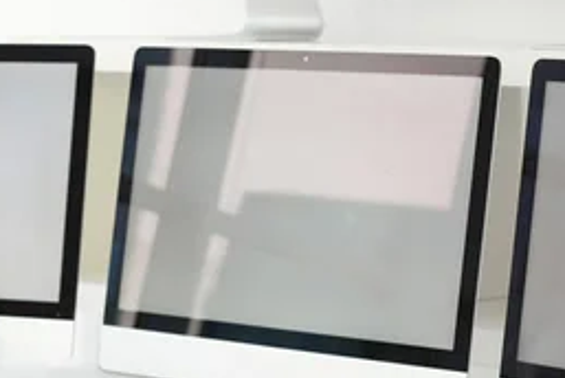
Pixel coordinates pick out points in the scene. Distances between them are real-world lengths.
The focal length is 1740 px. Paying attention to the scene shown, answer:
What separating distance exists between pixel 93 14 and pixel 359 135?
967 mm

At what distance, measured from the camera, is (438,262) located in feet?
6.54

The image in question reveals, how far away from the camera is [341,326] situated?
79.9 inches

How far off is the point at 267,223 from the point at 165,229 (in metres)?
0.14

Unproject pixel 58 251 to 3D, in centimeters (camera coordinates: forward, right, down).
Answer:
(221, -29, 8)

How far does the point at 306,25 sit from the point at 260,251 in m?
0.46

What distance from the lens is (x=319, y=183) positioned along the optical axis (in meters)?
2.07

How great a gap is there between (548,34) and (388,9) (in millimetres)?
262

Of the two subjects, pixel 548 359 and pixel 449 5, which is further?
pixel 449 5

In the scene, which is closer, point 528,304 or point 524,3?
point 528,304

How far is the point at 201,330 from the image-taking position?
6.88 ft

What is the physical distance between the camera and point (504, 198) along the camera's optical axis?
2276 millimetres

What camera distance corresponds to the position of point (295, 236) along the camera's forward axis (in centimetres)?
207

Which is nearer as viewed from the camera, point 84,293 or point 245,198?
point 245,198

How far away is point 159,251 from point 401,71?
376mm

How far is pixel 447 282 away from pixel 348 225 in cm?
14

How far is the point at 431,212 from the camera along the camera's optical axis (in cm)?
200

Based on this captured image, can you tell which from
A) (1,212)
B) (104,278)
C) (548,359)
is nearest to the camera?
(548,359)

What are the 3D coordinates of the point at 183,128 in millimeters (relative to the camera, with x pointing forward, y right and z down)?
(2157, -122, -75)

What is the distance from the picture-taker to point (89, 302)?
2762 mm

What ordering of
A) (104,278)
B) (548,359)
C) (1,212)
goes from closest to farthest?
(548,359)
(1,212)
(104,278)

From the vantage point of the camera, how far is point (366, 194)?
6.69 feet

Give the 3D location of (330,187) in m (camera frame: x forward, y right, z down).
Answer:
(2.06, 0.06, 0.00)
